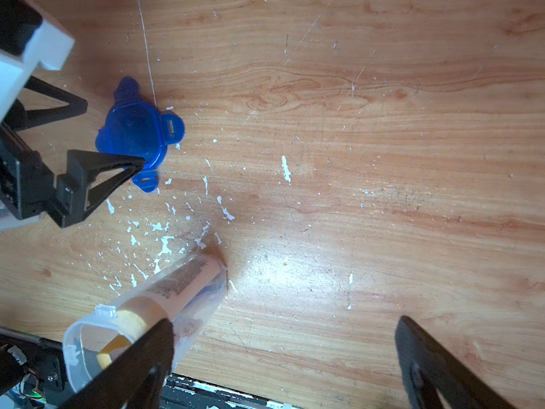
(1) How far away from the viewer does the surface at [320, 318] sit in centimeters? No need to be exact.
Solution: approximately 28 centimeters
(2) Which is farther from the spot the photo was taken from, the surface at [523, 158] or the surface at [105, 386]?
Solution: the surface at [523, 158]
(3) Would the surface at [335, 327] be farther from the viewpoint than the surface at [399, 14]?
Solution: yes
(4) Which of these two is further from the camera: the surface at [395, 177], the surface at [307, 250]?
Solution: the surface at [307, 250]
(5) How far would I have to move to get from the surface at [320, 318] to the surface at [395, 177] in a straight line in centimeters? No need to be exact.
Solution: approximately 18 centimeters
(6) Q: distance between the surface at [523, 158] and the surface at [399, 14] in centimeters? No need to be exact.
Solution: approximately 17 centimeters
